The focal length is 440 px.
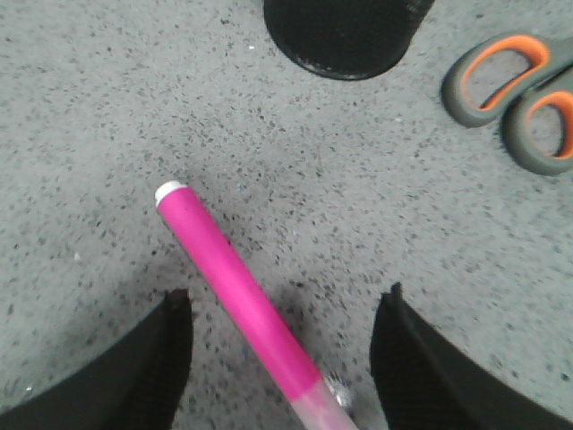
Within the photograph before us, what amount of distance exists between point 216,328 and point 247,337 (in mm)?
15

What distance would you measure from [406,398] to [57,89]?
0.609ft

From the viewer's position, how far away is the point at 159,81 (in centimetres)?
20.4

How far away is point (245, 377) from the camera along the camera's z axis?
0.550 ft

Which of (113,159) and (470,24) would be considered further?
(470,24)

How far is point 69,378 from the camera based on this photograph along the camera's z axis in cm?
7.2

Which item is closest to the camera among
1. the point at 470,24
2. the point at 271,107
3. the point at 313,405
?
the point at 313,405

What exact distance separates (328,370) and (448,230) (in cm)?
8.2

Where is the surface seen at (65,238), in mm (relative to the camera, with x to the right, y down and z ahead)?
(-87, 16, 175)

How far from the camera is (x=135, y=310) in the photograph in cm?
17.0

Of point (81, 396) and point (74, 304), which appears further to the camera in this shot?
point (74, 304)

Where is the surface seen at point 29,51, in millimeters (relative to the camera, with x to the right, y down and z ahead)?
(-115, -65, 200)

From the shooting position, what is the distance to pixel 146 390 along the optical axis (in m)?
0.07

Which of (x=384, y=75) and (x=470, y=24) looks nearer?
(x=384, y=75)

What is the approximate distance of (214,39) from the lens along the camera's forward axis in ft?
0.71

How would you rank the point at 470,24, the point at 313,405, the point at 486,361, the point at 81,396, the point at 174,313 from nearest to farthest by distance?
1. the point at 81,396
2. the point at 174,313
3. the point at 313,405
4. the point at 486,361
5. the point at 470,24

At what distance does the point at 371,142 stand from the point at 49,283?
0.15 meters

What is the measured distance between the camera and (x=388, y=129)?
0.21 metres

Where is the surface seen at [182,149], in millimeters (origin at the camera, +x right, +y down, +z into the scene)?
(-46, -21, 195)

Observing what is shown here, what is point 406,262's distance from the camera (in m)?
0.19

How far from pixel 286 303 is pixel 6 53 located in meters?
0.17

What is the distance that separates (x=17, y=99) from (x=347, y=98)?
0.484ft

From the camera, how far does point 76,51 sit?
0.20m
